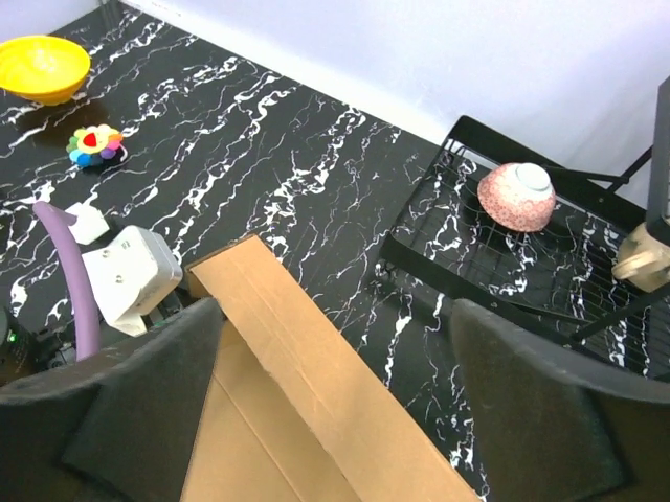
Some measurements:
### After spinning the image a full circle, would the toy lie right or left of centre?
left

### Which way should the toy slide to reach the nearer side edge of the photo, right or left?
left

